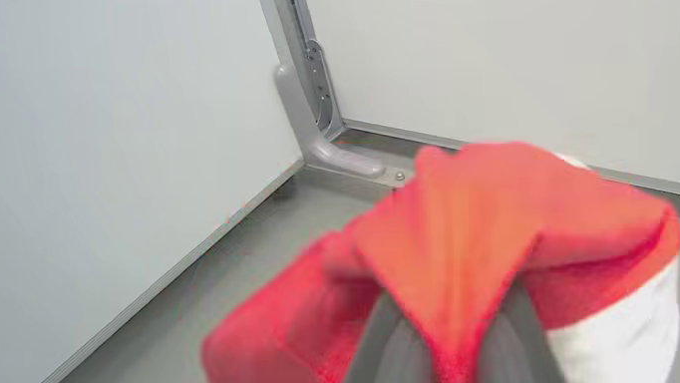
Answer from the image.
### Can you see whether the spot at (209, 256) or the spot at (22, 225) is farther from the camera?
The spot at (209, 256), it's more distant.

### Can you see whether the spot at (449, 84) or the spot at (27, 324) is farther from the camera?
The spot at (449, 84), it's more distant.

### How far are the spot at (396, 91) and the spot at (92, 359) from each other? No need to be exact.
The distance is about 629 mm.

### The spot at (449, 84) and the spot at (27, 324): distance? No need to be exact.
Looks like 654 mm.

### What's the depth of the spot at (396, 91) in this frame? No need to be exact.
Roughly 881 mm from the viewpoint.

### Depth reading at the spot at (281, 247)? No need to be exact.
Somewhere near 881 mm.

